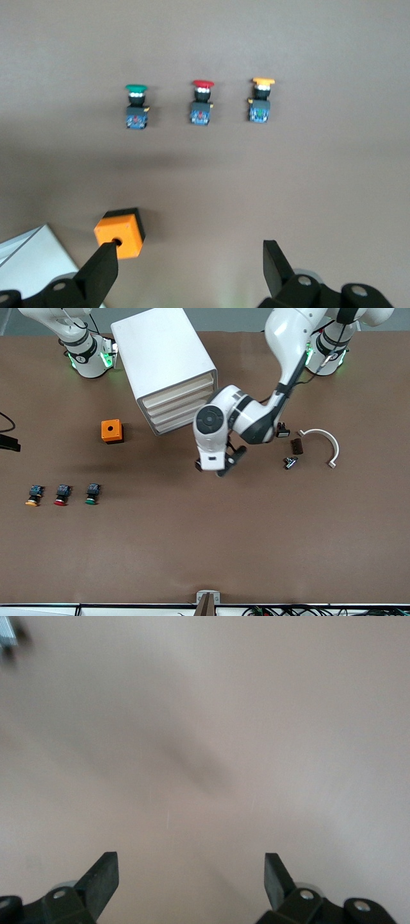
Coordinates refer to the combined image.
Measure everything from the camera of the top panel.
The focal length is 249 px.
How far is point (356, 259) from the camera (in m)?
0.58
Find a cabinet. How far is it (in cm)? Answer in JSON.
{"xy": [32, 257], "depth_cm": 47.8}
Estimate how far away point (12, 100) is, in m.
0.46
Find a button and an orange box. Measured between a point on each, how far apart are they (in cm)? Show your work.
Button: pixel (136, 106), depth ≈ 44.8 cm
Orange box: pixel (120, 232), depth ≈ 48.0 cm
Gap across the image ≈ 24.1 cm
Depth gap = 48.0 - 44.8 = 3.2 cm
Distance = √(gap across the image² + depth gap²) = √(24.1² + 3.2²) = 24.3 cm
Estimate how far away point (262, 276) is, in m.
0.59
